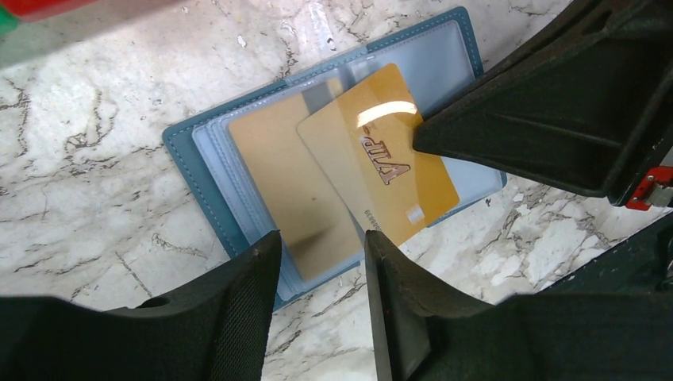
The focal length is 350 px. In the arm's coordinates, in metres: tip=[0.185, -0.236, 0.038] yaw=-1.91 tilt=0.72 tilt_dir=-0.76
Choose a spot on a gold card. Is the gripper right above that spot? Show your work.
Gold card: at (302, 200)
Where the gripper would land: (311, 224)
Gap right in the image ≈ -0.004 m
Gap up in the image ≈ 0.014 m
Image right, in the arm's axes = (cos(yaw), sin(yaw)) = (cos(-1.91), sin(-1.91)) = (-0.333, -0.943)
Image up, in the arm's axes = (-sin(yaw), cos(yaw)) = (0.943, -0.333)
Move = gap right × image right + gap up × image up = -0.004 × (-0.333, -0.943) + 0.014 × (0.943, -0.333) = (0.015, -0.001) m
New position = tip + move = (0.185, -0.236) + (0.015, -0.001) = (0.200, -0.237) m
Distance to move = √(0.015² + (-0.001)²) = 0.015 m
Lined up (within 0.02 m)? 0.015 < 0.02, so yes
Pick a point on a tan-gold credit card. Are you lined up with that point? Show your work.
Tan-gold credit card: at (391, 180)
Where the gripper would land: (311, 224)
Gap right in the image ≈ 0.042 m
Gap up in the image ≈ 0.019 m
Image right, in the arm's axes = (cos(yaw), sin(yaw)) = (cos(-1.91), sin(-1.91)) = (-0.333, -0.943)
Image up, in the arm's axes = (-sin(yaw), cos(yaw)) = (0.943, -0.333)
Move = gap right × image right + gap up × image up = 0.042 × (-0.333, -0.943) + 0.019 × (0.943, -0.333) = (0.004, -0.046) m
New position = tip + move = (0.185, -0.236) + (0.004, -0.046) = (0.189, -0.282) m
Distance to move = √(0.004² + (-0.046)²) = 0.046 m
Lined up (within 0.02 m)? 0.046 ≥ 0.02, so no
